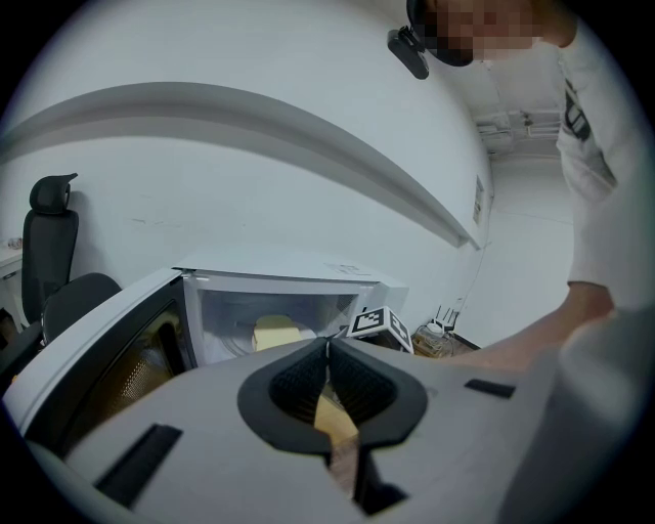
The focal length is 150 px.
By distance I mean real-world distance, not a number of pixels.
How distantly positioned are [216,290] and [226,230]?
46.7cm

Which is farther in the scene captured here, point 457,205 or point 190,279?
point 457,205

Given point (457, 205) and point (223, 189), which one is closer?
point (223, 189)

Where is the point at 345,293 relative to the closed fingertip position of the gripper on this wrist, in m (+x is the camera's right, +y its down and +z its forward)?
(0.027, 0.007, 0.180)

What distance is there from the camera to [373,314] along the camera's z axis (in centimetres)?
24.7

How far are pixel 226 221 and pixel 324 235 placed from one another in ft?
1.46

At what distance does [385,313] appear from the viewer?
0.23m

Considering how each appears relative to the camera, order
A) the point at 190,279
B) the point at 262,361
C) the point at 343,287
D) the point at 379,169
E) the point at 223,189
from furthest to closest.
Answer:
the point at 379,169
the point at 223,189
the point at 343,287
the point at 190,279
the point at 262,361

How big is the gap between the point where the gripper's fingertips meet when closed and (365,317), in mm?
155

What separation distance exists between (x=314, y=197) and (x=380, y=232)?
473 millimetres

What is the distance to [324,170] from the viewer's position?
2.216 feet

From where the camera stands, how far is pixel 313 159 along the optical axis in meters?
0.64

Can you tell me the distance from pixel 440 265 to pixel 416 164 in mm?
1182

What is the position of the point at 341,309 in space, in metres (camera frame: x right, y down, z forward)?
(0.034, 0.114, 0.358)

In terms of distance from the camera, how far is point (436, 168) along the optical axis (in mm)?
836

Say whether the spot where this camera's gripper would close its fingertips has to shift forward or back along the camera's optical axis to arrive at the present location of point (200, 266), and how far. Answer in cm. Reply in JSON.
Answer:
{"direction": "forward", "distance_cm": 6.7}

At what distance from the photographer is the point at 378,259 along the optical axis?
0.97 m

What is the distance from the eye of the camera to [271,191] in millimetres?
595

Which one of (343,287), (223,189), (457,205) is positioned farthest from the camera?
(457,205)

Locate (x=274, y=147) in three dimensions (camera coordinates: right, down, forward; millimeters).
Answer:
(-221, -484, 551)

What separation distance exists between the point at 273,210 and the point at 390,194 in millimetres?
716

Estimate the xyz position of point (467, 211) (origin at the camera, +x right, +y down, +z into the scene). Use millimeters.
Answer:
(1439, -520, 1227)

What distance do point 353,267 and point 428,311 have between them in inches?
67.16

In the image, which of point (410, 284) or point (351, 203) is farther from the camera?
point (410, 284)

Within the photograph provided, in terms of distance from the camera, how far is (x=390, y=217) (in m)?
0.94

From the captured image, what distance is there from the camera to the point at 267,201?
0.60 metres

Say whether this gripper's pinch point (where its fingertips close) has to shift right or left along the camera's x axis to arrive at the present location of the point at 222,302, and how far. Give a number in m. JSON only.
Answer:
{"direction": "left", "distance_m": 0.326}
